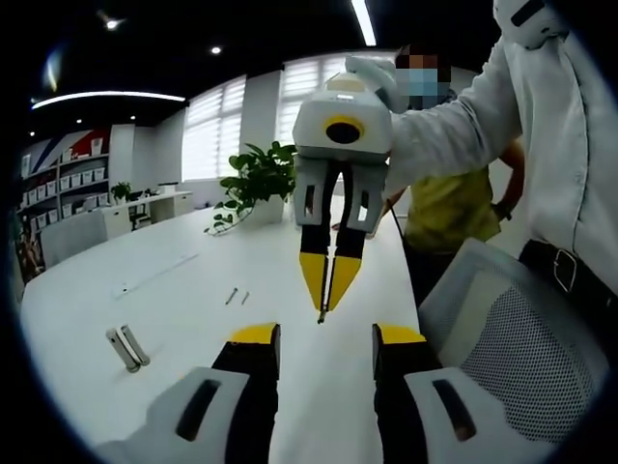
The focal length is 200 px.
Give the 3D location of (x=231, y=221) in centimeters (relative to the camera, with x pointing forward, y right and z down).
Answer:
(67.0, -32.6, -4.9)

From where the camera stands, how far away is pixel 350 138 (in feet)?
0.417

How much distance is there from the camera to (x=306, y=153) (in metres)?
0.158

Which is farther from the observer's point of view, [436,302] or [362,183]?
[436,302]

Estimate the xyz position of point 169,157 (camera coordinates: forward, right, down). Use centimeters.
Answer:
(327.8, -337.1, -171.6)

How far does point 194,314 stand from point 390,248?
0.563 meters

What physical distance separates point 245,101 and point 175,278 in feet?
10.188

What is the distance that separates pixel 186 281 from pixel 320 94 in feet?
1.461

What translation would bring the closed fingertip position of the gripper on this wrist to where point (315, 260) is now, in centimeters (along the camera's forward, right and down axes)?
(4.5, -1.0, -3.9)

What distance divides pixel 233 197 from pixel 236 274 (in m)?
0.430

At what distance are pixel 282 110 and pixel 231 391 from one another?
9.719 feet

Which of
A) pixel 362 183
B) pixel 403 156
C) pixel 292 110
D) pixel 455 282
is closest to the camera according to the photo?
pixel 362 183

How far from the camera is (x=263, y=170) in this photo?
2.529ft

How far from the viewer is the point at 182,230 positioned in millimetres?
734

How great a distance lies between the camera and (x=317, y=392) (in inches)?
6.98

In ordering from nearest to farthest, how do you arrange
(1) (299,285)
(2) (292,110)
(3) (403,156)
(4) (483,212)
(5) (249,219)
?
(3) (403,156), (1) (299,285), (4) (483,212), (5) (249,219), (2) (292,110)

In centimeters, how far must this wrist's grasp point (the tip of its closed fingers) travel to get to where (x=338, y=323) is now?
20.1

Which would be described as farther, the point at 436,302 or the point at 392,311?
the point at 392,311

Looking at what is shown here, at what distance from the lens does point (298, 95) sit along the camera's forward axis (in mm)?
2249

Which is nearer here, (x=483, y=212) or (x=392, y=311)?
(x=392, y=311)

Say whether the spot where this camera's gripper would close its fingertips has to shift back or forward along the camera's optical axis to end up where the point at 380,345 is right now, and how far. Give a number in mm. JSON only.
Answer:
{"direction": "back", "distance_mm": 31}

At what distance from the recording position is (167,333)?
0.727 ft

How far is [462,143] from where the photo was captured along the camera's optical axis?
8.71 inches

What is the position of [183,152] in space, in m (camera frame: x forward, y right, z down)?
(3.179, -2.834, -1.690)

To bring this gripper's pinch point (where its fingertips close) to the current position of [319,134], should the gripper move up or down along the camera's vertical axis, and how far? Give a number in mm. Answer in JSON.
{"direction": "up", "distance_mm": 128}

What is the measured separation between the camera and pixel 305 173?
0.551 ft

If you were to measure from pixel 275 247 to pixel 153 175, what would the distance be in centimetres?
527.3
